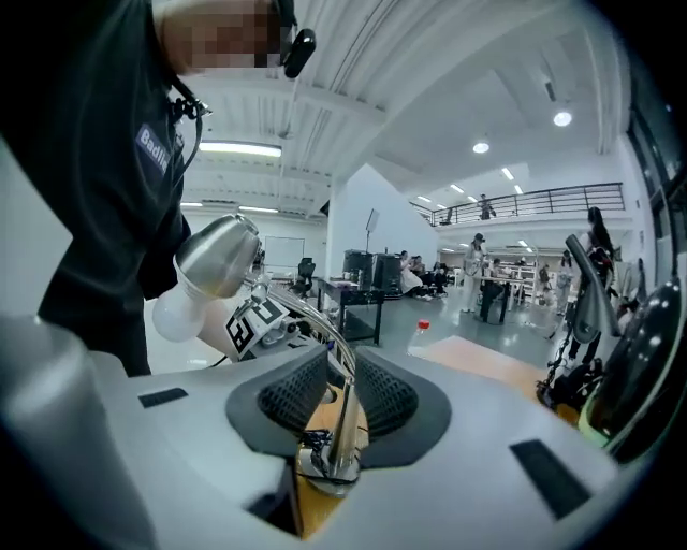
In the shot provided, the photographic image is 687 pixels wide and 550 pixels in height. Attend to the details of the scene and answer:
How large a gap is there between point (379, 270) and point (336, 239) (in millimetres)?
1183

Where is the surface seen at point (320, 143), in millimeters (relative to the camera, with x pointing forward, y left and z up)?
(2014, 326, 1887)

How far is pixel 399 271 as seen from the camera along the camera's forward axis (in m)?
3.648

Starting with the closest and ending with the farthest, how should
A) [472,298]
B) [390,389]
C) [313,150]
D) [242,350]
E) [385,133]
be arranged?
[390,389]
[242,350]
[385,133]
[313,150]
[472,298]

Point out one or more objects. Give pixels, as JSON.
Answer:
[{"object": "post", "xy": [345, 424]}, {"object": "shade", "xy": [220, 255]}]

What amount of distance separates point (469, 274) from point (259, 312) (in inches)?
138.94

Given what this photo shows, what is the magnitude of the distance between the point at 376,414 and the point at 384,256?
3.543 meters

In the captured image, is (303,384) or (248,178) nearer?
(303,384)

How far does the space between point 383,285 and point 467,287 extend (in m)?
1.763

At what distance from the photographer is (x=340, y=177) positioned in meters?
2.722

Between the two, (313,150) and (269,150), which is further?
(313,150)

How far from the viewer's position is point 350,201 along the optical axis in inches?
119.31

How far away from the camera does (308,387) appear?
0.278 ft

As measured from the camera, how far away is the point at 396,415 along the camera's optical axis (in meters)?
0.062

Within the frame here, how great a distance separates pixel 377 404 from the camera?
74 millimetres

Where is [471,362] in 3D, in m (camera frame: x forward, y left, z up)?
(0.522, -0.546, -0.385)

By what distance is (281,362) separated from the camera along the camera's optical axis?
0.256 ft

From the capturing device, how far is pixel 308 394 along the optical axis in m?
0.083
